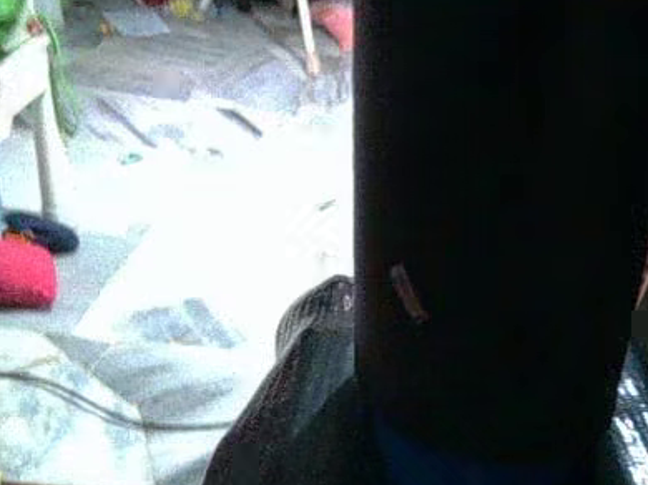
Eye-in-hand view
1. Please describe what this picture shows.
The picture shows a brightly overexposed floor with scattered items, including a red object at the left, while a large dark shape blocks most of the right side of the view.
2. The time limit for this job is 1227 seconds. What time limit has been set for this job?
1227 seconds
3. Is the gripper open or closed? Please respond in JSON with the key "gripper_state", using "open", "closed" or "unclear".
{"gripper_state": "unclear"}
4. Estimate depth: point (103,359). Measure in mm.
1198 mm
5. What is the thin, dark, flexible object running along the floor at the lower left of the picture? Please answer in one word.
Cable
